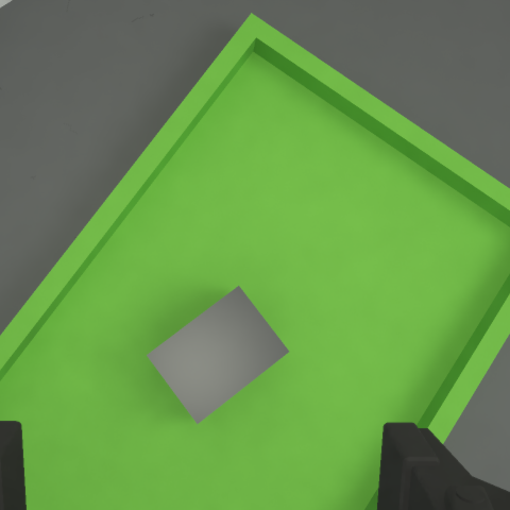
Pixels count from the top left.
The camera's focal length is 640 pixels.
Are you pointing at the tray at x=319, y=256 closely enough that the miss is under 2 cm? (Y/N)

N

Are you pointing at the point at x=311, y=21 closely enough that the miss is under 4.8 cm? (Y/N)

N

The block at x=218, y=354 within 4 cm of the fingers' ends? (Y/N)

N

